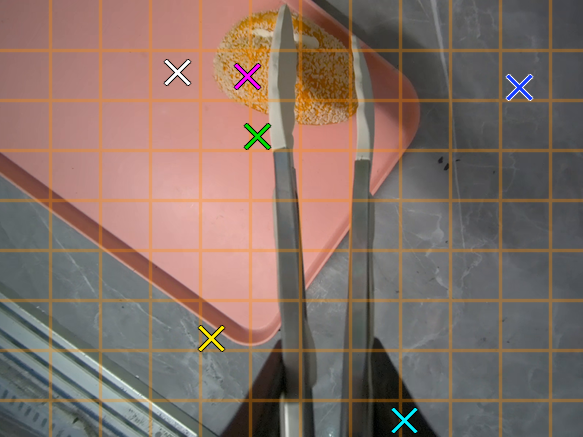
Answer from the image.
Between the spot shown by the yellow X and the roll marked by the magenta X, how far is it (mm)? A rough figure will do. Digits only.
243
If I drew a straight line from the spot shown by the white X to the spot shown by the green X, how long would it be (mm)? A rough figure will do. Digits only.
85
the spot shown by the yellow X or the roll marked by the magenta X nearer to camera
roll marked by the magenta X
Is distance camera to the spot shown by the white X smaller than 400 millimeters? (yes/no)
Yes
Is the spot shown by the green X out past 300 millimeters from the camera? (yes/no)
No
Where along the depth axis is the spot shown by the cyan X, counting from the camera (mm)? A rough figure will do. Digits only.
61
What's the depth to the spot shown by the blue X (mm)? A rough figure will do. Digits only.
168
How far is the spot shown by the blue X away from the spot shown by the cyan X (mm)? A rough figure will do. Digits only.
236
